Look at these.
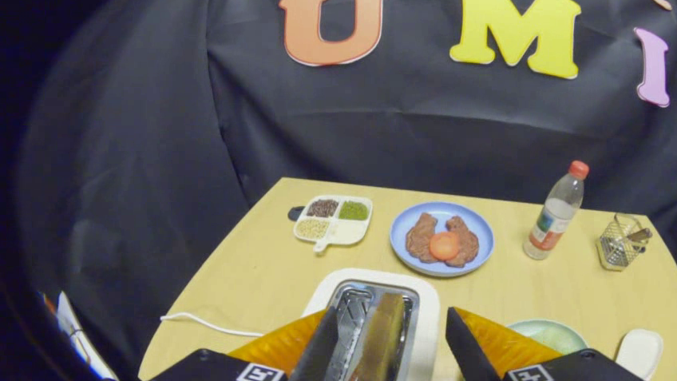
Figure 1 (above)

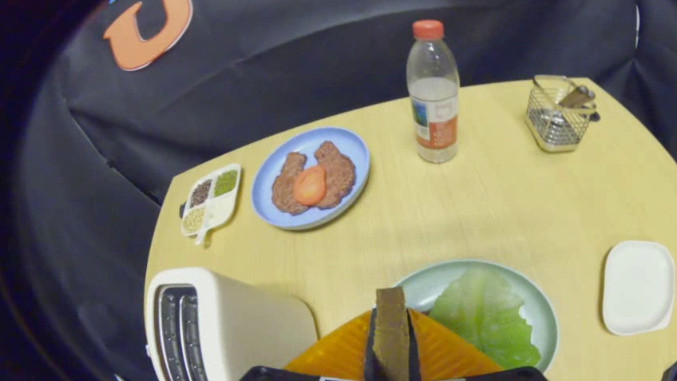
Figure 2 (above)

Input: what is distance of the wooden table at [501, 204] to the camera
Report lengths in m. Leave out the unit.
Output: 0.29
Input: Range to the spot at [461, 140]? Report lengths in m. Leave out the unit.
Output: 0.38
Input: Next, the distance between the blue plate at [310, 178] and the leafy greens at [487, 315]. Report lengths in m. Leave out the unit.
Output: 0.32
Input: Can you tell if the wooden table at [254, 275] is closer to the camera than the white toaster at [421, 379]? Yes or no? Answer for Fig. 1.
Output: no
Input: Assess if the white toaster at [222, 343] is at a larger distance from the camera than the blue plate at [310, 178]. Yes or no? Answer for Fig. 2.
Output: no
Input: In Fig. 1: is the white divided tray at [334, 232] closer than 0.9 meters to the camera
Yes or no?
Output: yes
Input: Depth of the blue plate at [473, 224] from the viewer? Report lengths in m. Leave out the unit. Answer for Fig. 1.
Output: 0.48
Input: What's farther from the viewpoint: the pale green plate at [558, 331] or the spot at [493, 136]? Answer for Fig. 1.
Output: spot at [493, 136]
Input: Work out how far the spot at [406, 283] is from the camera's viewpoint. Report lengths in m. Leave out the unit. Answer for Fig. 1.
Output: 0.22
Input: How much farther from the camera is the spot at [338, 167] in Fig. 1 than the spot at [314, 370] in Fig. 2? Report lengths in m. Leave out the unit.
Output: 0.70
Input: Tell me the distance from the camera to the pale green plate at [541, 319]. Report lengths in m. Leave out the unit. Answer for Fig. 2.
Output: 0.16
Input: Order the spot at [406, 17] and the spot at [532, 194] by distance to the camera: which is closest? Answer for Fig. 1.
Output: spot at [406, 17]
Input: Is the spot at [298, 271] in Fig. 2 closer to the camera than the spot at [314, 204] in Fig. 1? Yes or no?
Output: yes
